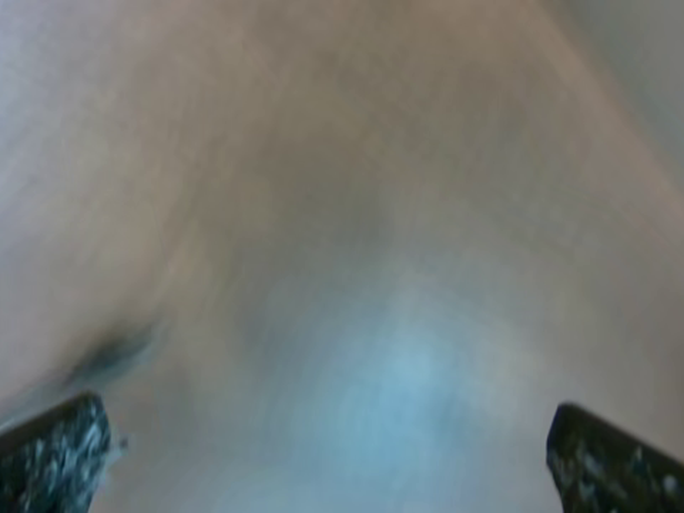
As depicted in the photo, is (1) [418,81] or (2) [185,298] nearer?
(2) [185,298]

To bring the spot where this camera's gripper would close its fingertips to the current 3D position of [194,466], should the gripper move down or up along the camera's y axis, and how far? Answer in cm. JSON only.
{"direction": "down", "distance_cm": 4.3}

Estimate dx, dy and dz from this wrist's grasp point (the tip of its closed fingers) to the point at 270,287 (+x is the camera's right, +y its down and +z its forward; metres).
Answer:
(-0.024, -0.023, 0.075)

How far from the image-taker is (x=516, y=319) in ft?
0.779

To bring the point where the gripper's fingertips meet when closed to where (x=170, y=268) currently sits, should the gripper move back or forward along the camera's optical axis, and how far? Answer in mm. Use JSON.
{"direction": "forward", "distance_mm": 57}

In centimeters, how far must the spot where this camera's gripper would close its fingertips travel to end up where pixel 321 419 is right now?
10.2

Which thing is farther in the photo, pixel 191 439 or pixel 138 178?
pixel 191 439

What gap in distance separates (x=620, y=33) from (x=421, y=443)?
0.222 meters

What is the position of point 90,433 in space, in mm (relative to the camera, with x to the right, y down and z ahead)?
(-49, 34, 88)

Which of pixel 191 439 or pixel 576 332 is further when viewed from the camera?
pixel 576 332

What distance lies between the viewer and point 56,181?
0.133 metres

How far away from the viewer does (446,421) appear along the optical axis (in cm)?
22.7

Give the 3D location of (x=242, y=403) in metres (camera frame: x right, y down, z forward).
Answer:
(-0.037, 0.056, 0.173)

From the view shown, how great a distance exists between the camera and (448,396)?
0.736ft

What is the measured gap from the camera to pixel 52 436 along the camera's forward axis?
7.6cm

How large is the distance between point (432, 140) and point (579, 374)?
175 millimetres

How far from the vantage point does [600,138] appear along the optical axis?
0.800ft

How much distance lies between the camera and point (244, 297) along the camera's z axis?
16.6cm

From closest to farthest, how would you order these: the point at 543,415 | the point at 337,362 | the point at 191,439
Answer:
the point at 191,439, the point at 337,362, the point at 543,415

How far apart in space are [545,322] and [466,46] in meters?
0.147

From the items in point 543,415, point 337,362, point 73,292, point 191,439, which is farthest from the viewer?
point 543,415

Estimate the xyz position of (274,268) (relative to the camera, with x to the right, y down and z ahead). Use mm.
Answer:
(-25, 4, 170)

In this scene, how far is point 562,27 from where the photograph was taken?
217 mm

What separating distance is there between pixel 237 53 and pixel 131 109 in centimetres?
3.8

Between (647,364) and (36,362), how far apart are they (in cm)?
34.3

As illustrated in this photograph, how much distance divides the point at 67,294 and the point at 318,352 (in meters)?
0.092

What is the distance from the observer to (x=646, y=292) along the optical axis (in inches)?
11.46
